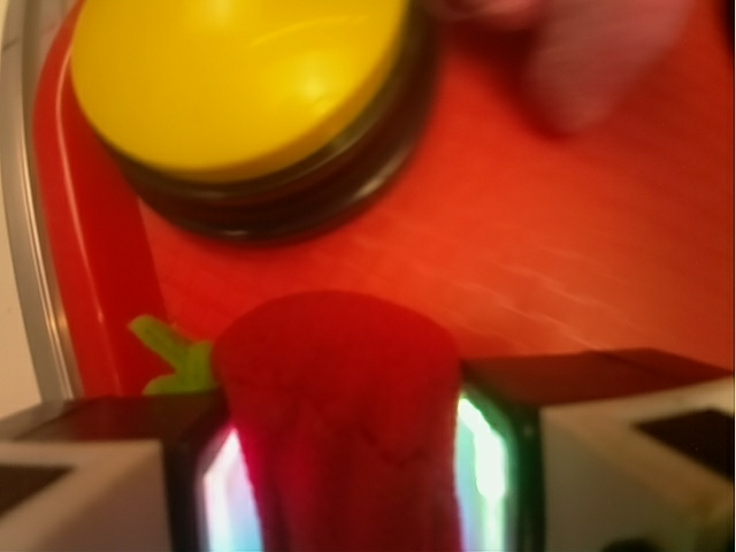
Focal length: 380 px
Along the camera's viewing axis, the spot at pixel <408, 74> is 2.9 in out.
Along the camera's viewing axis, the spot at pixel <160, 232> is 3.8 in out.
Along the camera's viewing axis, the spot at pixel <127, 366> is 3.4 in out.
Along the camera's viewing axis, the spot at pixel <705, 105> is 3.3 in out.
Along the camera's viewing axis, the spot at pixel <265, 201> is 3.0 in out.
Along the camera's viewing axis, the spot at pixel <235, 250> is 3.7 in out.
